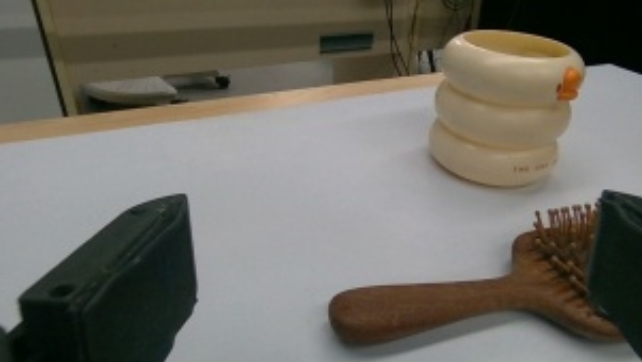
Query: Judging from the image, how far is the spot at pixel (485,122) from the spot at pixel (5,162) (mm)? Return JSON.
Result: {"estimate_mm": 354}
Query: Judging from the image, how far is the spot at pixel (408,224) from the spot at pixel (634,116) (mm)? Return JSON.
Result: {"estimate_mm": 352}
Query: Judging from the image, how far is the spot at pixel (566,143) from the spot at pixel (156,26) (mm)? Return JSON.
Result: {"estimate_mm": 1233}
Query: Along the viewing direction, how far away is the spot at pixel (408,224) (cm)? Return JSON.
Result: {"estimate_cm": 30}
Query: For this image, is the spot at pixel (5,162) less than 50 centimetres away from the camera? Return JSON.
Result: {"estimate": true}
